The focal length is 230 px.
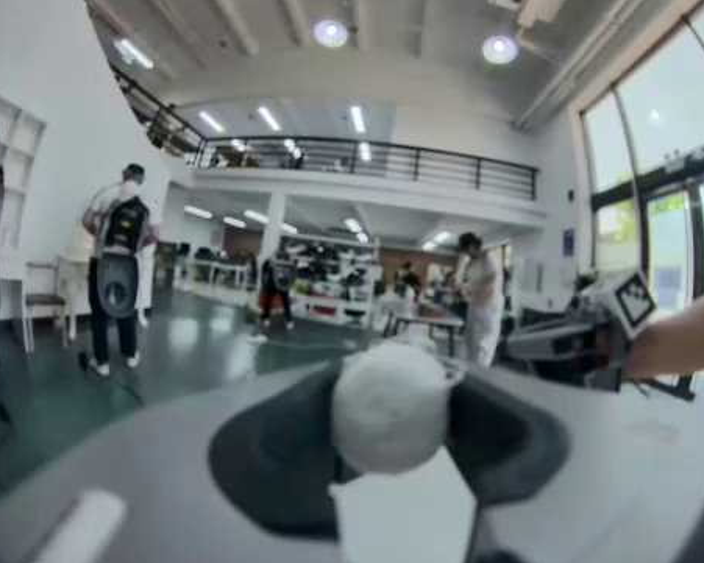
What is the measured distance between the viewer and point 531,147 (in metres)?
3.573

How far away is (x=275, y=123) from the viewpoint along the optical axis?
666.0 cm

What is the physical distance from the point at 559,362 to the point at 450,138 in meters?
4.985

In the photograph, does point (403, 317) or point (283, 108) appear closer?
point (403, 317)

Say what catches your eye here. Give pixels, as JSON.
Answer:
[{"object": "small white ball", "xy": [389, 398]}]

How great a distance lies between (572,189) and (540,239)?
1.176m

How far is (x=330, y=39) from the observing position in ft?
8.612

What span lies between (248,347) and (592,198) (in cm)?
531.1

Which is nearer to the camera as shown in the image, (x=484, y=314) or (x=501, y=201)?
(x=484, y=314)

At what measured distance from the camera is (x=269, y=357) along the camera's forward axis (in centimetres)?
249.4

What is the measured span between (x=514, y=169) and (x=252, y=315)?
5606mm

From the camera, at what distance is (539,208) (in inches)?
132.75

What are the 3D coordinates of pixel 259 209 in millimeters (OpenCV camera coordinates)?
(-2828, -2101, 6775)

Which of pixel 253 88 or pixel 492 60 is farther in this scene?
pixel 253 88

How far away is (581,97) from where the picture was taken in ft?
6.584

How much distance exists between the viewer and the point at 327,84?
4127 mm

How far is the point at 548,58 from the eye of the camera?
1932mm

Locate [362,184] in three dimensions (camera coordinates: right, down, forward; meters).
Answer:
(0.167, -1.704, 3.915)
